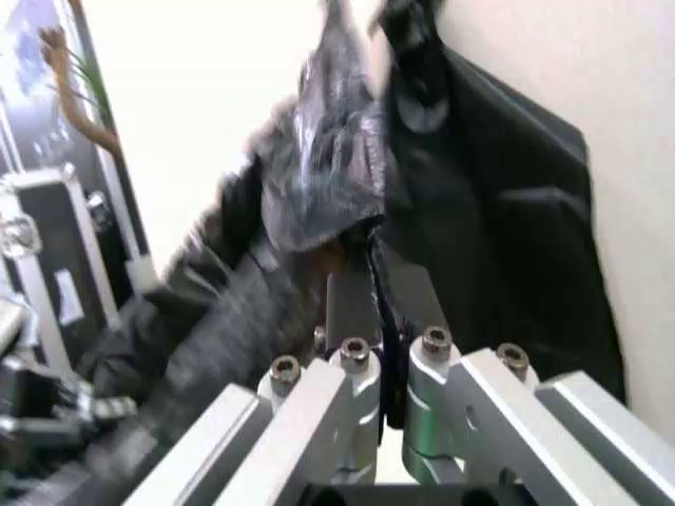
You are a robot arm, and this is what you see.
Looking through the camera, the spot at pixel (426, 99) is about 35.5 centimeters away.
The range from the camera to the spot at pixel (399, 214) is 39.0 centimeters.
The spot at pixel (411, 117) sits 36.6 centimeters from the camera.
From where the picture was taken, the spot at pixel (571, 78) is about 30.4 centimeters away.
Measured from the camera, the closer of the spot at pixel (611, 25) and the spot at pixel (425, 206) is the spot at pixel (611, 25).
